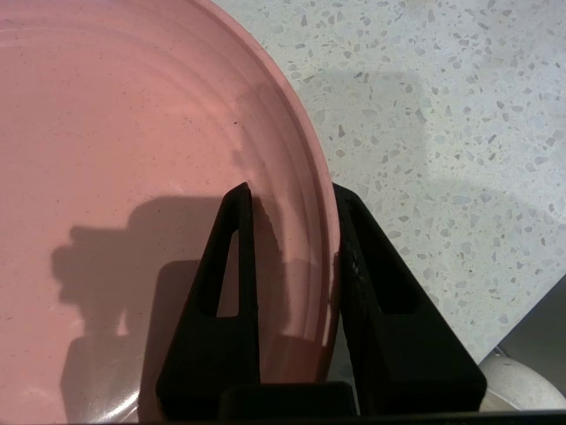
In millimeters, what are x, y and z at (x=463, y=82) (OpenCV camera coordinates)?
(66, -47, 144)

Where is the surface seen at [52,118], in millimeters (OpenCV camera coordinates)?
(-82, -33, 132)

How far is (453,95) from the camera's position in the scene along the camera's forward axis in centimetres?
14.2

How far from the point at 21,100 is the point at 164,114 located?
0.052m

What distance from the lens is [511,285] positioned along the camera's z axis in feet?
0.423

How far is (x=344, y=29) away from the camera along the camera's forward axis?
14.6 centimetres

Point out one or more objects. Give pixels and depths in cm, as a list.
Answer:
- countertop (476, 118): 14.1 cm
- pink plate (63, 177): 12.9 cm

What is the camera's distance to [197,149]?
0.434 feet

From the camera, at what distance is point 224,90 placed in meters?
0.131

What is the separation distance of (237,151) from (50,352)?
0.090m

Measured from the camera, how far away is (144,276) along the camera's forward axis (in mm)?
125

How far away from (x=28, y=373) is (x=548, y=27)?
22.1 cm

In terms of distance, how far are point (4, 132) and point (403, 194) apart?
0.465 feet

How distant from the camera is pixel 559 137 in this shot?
14.1 cm

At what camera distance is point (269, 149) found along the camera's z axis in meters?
0.125
